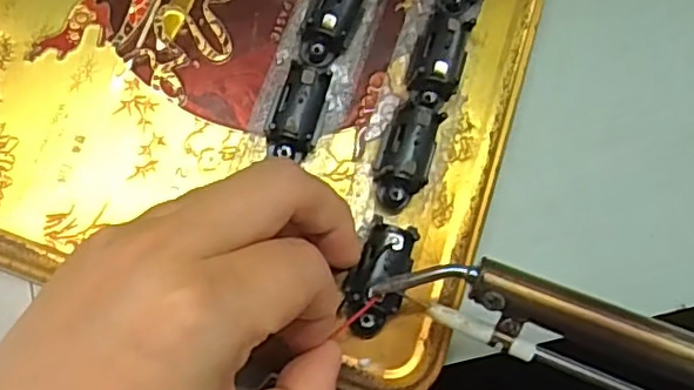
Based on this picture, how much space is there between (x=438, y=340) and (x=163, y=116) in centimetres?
11.6

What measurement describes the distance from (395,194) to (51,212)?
0.112 m

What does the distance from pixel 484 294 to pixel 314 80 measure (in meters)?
0.085

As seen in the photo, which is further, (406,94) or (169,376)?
(406,94)

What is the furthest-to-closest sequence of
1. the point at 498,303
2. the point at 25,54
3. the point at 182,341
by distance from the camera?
the point at 25,54 > the point at 498,303 > the point at 182,341

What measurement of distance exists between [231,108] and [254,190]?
0.071m

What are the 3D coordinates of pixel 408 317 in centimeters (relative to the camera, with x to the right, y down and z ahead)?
(1.9, 3.9, 22.2)

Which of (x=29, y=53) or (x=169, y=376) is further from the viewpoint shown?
(x=29, y=53)

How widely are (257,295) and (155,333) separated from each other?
0.024 m

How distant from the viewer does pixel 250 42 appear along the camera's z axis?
233 millimetres

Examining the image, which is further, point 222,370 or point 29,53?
point 29,53

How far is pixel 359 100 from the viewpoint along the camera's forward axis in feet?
0.770

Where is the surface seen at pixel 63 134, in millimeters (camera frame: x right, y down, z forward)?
(-95, -20, 217)

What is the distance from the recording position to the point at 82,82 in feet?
0.726

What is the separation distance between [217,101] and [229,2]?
3.7 centimetres

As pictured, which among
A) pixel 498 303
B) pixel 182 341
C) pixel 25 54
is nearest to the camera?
pixel 182 341

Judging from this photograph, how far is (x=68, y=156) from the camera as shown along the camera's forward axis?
216mm

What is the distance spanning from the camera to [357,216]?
226mm

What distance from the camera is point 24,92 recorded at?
217mm

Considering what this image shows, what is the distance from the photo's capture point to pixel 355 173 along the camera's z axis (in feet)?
0.750

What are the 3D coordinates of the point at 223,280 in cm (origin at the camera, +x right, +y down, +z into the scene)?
(-2.8, 1.9, 15.0)

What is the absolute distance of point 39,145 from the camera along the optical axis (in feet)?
0.707

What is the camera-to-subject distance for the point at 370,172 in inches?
9.00
